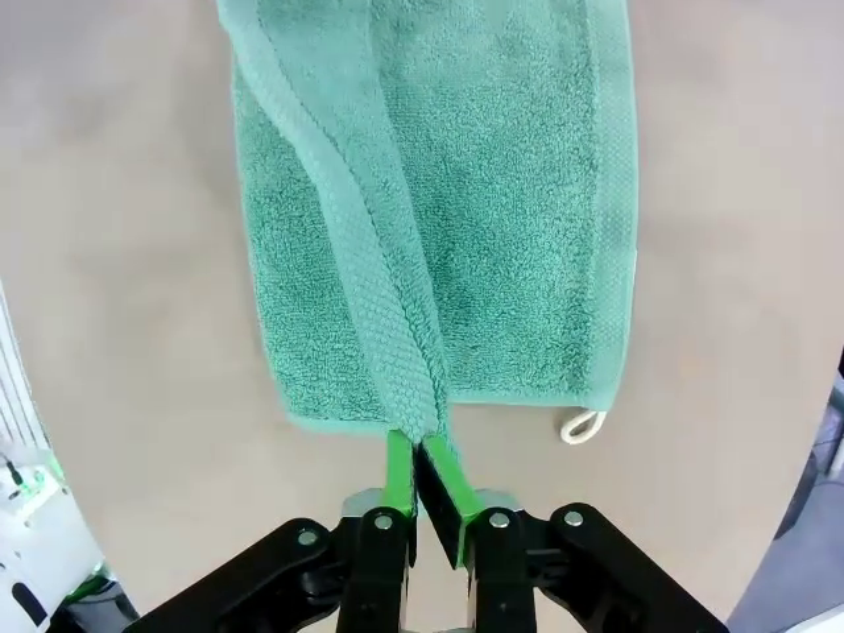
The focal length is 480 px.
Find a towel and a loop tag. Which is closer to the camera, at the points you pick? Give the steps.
Towel: pixel (514, 212), depth ~ 22.1 cm
Loop tag: pixel (579, 425), depth ~ 26.2 cm
Compare the depths: 22.1 < 26.2
Closer to the camera: towel
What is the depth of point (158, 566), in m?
0.33
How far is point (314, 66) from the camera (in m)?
0.17
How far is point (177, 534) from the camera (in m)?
0.31
